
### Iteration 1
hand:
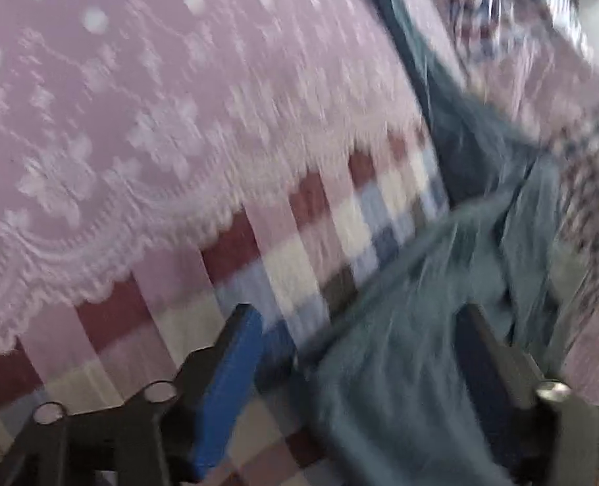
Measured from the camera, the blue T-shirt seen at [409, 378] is 226 millimetres away.
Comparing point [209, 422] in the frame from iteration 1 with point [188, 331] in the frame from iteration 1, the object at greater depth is point [188, 331] in the frame from iteration 1.
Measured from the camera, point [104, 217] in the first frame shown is 120 millimetres away.

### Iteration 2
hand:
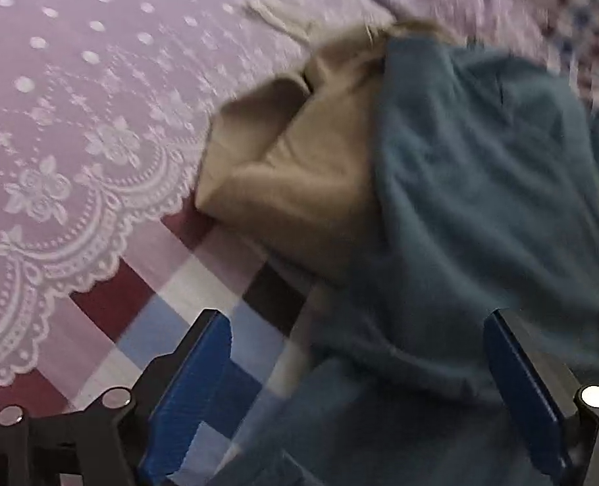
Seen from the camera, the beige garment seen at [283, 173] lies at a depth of 170 millimetres.
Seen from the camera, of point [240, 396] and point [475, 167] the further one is point [475, 167].
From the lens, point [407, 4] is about 378 millimetres away.
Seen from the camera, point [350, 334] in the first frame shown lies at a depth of 192 millimetres.
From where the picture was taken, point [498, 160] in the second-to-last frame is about 382 millimetres away.
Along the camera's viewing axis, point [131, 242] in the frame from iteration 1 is 131 millimetres out.
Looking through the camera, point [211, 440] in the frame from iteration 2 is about 124 millimetres away.
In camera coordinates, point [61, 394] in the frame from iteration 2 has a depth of 105 millimetres.
